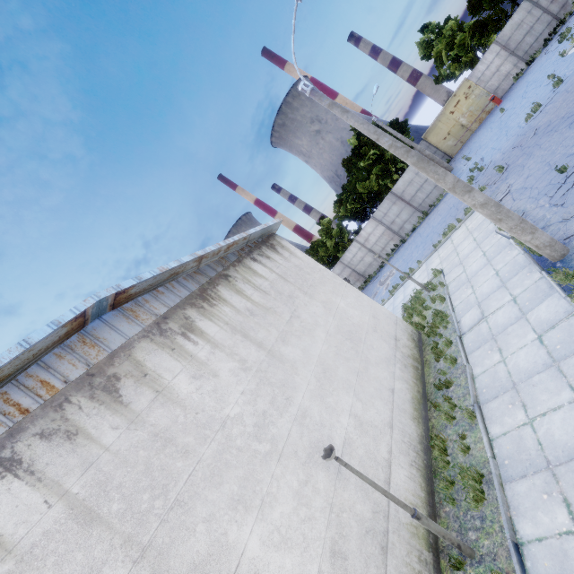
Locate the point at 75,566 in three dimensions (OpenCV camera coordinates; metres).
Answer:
(-2.73, 3.61, 3.71)

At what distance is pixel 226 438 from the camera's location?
18.7 ft

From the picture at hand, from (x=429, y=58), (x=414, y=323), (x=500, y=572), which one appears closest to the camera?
(x=500, y=572)

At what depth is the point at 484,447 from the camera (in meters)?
6.60

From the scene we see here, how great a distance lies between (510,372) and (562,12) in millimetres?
33807

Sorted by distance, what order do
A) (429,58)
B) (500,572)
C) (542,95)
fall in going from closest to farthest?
(500,572)
(542,95)
(429,58)

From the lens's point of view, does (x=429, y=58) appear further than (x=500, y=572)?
Yes

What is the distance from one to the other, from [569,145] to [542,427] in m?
11.6

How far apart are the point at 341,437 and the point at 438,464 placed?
2.87 m

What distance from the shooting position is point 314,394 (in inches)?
296

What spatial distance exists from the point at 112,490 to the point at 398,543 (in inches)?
217

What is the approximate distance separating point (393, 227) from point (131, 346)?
25.9m

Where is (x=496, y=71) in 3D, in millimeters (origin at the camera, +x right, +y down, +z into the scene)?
(19097, -19670, 26172)

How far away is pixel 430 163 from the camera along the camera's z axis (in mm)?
8156

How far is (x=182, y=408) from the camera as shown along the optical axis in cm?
572

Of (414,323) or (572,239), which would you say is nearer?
(572,239)

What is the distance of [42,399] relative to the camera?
4.79 m

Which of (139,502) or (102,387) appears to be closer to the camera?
(139,502)

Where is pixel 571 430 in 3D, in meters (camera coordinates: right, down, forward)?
(5.22, 2.64, 5.26)

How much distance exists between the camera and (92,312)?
234 inches

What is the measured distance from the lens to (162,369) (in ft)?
20.0

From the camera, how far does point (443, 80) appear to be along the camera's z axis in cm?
3934

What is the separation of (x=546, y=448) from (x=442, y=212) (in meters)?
19.3
